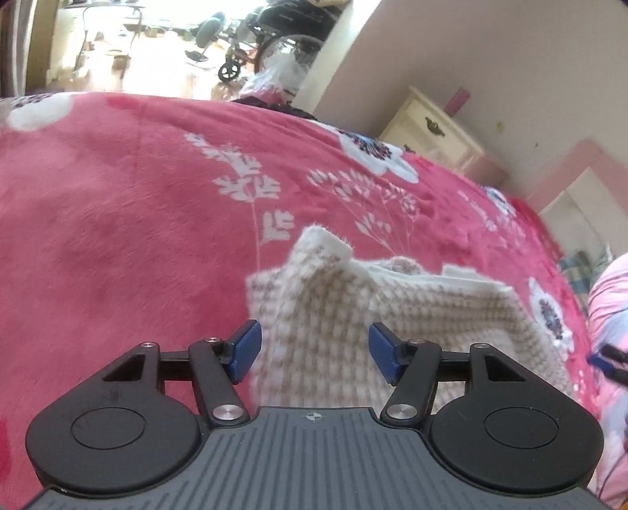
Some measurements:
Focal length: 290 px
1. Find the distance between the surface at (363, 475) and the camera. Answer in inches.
I'd say 1.7 inches.
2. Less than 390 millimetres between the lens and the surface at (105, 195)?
yes
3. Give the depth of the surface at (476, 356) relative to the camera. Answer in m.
Maybe 0.083 metres.
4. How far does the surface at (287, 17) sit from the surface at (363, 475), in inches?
Best guess: 74.7 inches.
